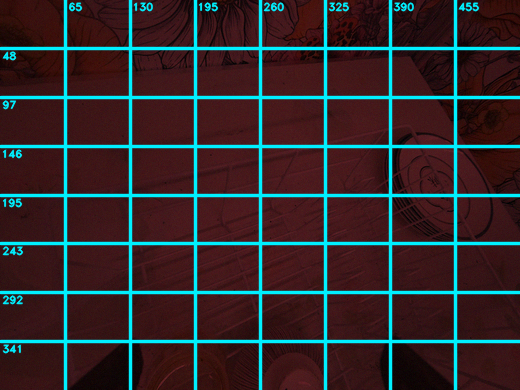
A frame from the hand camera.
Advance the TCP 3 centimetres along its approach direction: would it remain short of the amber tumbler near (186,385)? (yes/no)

Yes

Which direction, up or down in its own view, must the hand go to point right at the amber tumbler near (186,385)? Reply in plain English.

Move the hand down.

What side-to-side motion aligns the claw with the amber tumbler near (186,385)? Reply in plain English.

Estimate: 5.6 centimetres to the left.

